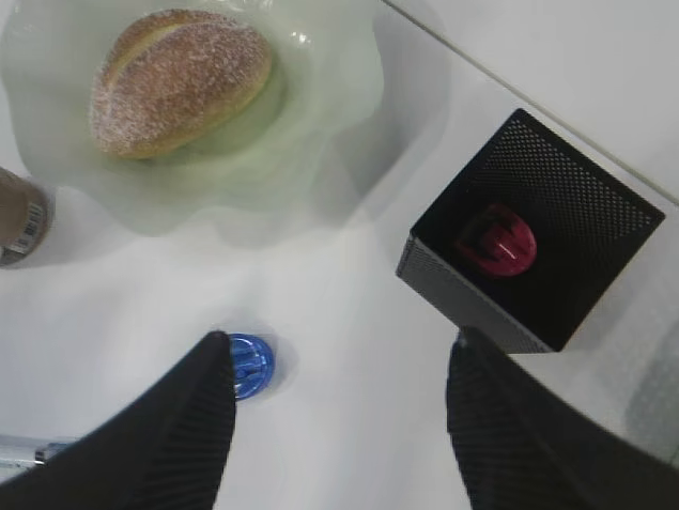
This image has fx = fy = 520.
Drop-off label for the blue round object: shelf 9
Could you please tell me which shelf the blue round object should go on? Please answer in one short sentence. The blue round object should go on shelf 9.
is the red sharpener seen at (497,238) nearer to camera compared to the holder seen at (584,201)
Yes or no? no
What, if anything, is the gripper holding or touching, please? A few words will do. Nothing, it appears empty
Please tell me the depth of the blue sharpener seen at (251,365) as seen from the camera. Answer in millimeters. 294 millimetres
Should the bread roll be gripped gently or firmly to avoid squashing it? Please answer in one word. Gently
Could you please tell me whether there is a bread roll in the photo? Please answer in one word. Yes
What's the camera's distance to the surface at (653,63), in millimeters? 333 millimetres
